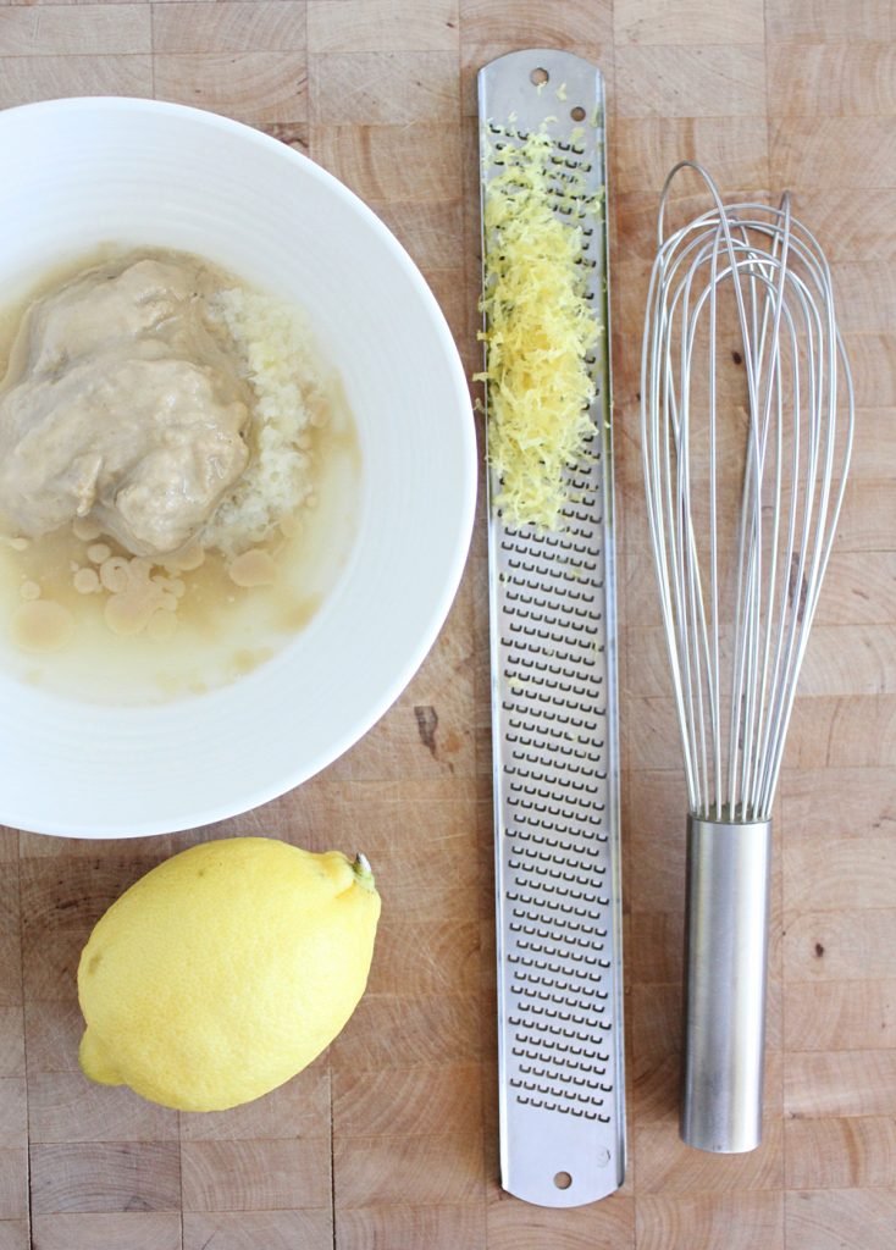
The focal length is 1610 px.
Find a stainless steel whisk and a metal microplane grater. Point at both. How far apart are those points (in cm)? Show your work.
Stainless steel whisk: pixel (739, 588), depth ≈ 45.3 cm
Metal microplane grater: pixel (558, 731), depth ≈ 44.8 cm
Gap in the image plane ≈ 6.5 cm
Depth gap = 45.3 - 44.8 = 0.5 cm
Total distance = √(gap in the image plane² + depth gap²) = √(6.5² + 0.5²) = 6.5 cm
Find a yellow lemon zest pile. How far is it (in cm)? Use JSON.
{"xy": [536, 333], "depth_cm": 43.5}
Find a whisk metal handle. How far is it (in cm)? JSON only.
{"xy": [725, 983], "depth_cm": 43.6}
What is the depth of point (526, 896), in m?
0.448
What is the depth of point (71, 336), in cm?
41.1
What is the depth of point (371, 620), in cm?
41.5
